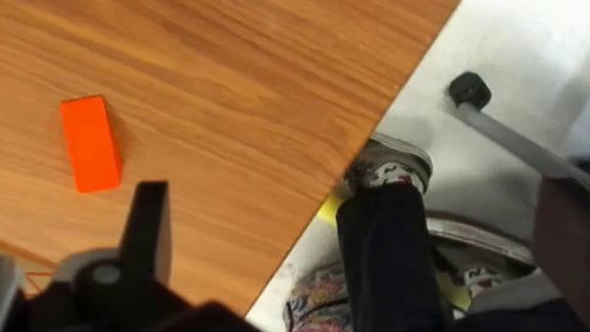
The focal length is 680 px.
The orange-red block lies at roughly 477 millimetres from the camera.
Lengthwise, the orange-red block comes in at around 68 millimetres.
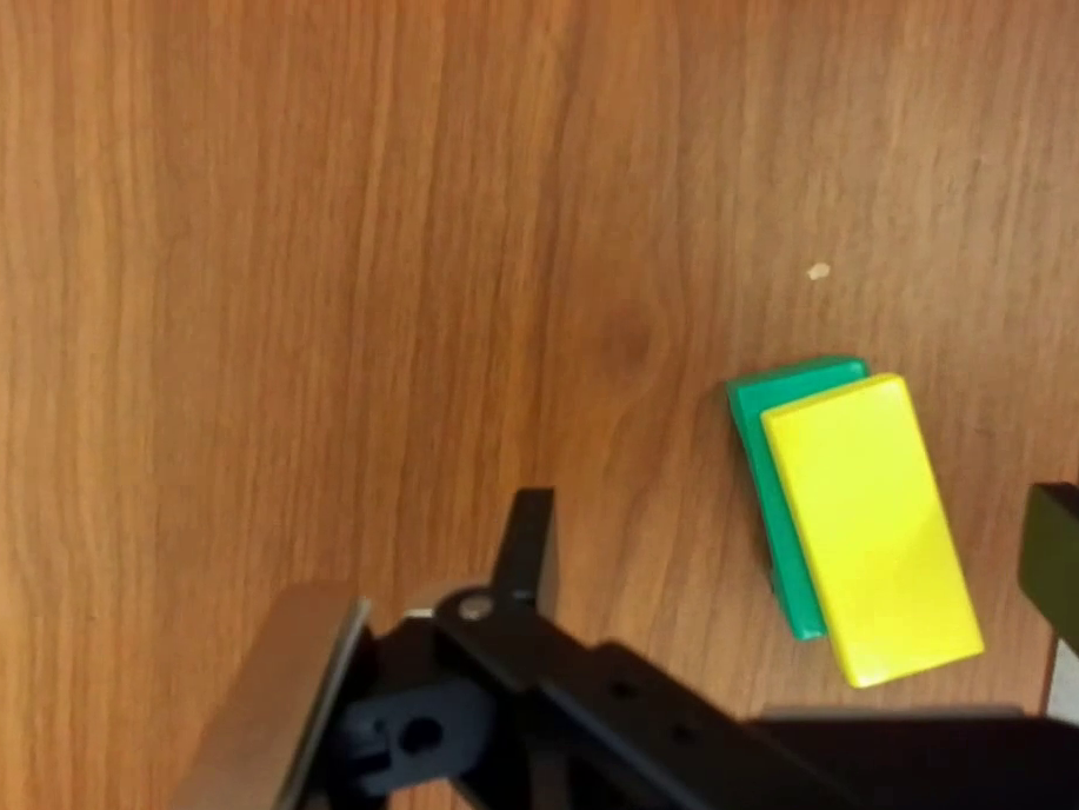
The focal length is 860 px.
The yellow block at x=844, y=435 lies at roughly 171 millimetres from the camera.
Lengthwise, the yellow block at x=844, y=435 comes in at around 59 millimetres.
